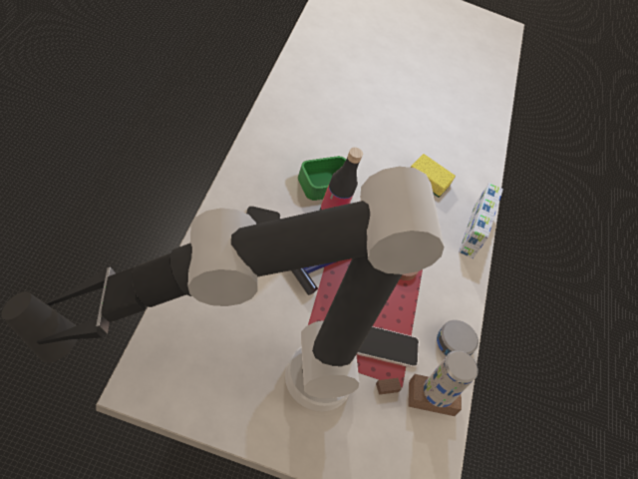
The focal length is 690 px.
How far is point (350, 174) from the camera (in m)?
1.489
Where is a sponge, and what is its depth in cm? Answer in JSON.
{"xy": [435, 174], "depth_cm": 176.0}
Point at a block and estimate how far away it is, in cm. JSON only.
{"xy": [388, 386], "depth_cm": 139.5}
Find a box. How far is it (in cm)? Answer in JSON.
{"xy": [480, 221], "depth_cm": 162.9}
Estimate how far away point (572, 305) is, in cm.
255.7
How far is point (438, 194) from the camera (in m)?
1.758
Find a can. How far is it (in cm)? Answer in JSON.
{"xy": [451, 378], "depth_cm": 128.4}
